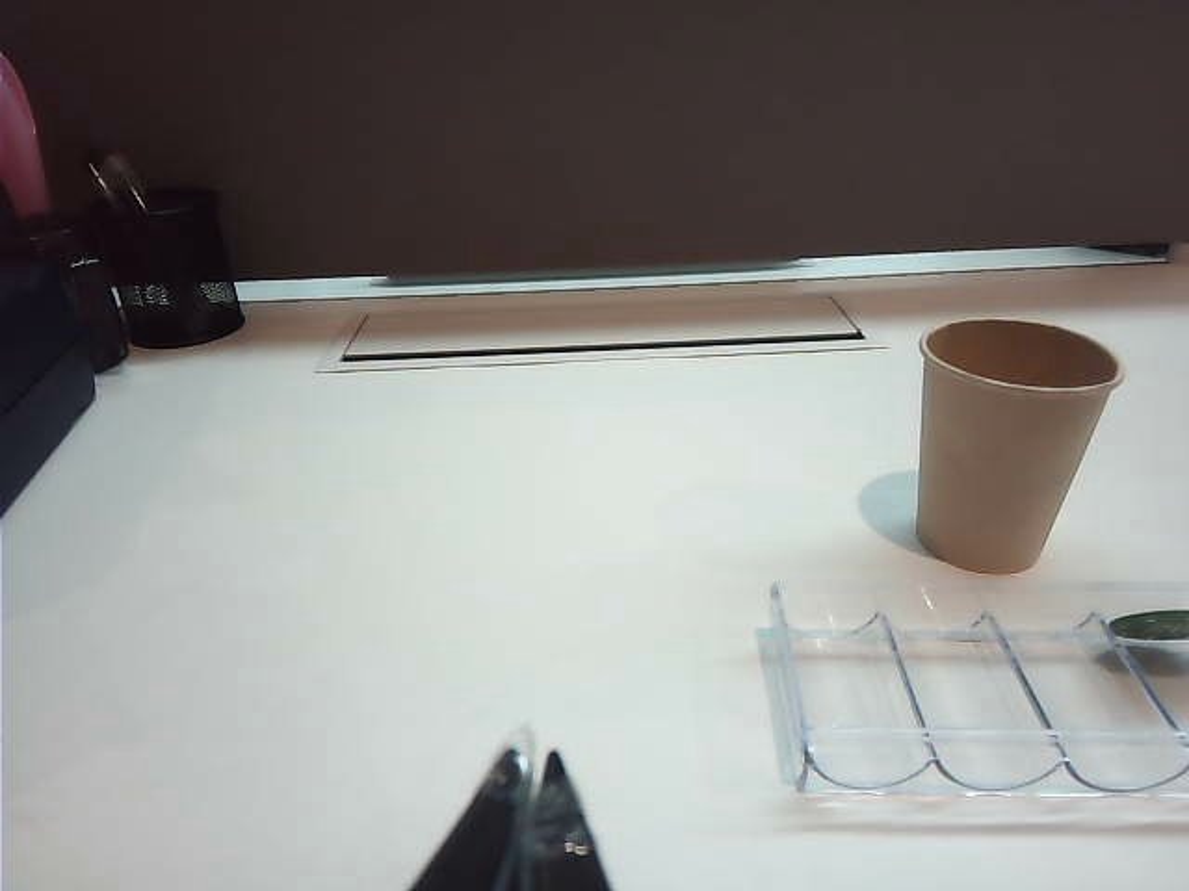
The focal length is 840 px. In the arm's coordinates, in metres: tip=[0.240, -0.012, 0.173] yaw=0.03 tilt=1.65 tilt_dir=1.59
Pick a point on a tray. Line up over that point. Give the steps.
Tray: at (835, 717)
Going straight down, the gripper lands: below the image
Gap right in the image ≈ 0.078 m
Gap up in the image ≈ 0.161 m
Image right, in the arm's axes = (cos(yaw), sin(yaw)) = (cos(0.03), sin(0.03)) = (1.000, 0.030)
Image up, in the arm's axes = (-sin(yaw), cos(yaw)) = (-0.030, 1.000)
Move = gap right · image right + gap up · image up = 0.078 · (1.000, 0.030) + 0.161 · (-0.030, 1.000) = (0.073, 0.163) m
New position = tip + move = (0.240, -0.012) + (0.073, 0.163) = (0.313, 0.151) m
Distance to move = √(0.073² + 0.163²) = 0.179 m
Lined up before moving (within 0.02 m)? 0.179 ≥ 0.02, so no
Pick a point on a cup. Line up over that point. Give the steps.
Cup: at (1015, 448)
Going straight down, the gripper lands: below the image
Gap right in the image ≈ 0.163 m
Gap up in the image ≈ 0.235 m
Image right, in the arm's axes = (cos(yaw), sin(yaw)) = (cos(0.03), sin(0.03)) = (1.000, 0.030)
Image up, in the arm's axes = (-sin(yaw), cos(yaw)) = (-0.030, 1.000)
Move = gap right · image right + gap up · image up = 0.163 · (1.000, 0.030) + 0.235 · (-0.030, 1.000) = (0.156, 0.240) m
New position = tip + move = (0.240, -0.012) + (0.156, 0.240) = (0.396, 0.228) m
Distance to move = √(0.156² + 0.240²) = 0.286 m
Lined up before moving (within 0.02 m)? 0.286 ≥ 0.02, so no
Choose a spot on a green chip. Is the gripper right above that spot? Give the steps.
Green chip: at (1152, 626)
Going straight down, the gripper lands: below the image
Gap right in the image ≈ 0.200 m
Gap up in the image ≈ 0.188 m
Image right, in the arm's axes = (cos(yaw), sin(yaw)) = (cos(0.03), sin(0.03)) = (1.000, 0.030)
Image up, in the arm's axes = (-sin(yaw), cos(yaw)) = (-0.030, 1.000)
Move = gap right · image right + gap up · image up = 0.200 · (1.000, 0.030) + 0.188 · (-0.030, 1.000) = (0.194, 0.194) m
New position = tip + move = (0.240, -0.012) + (0.194, 0.194) = (0.434, 0.182) m
Distance to move = √(0.194² + 0.194²) = 0.274 m
Lined up (within 0.02 m)? 0.274 ≥ 0.02, so no
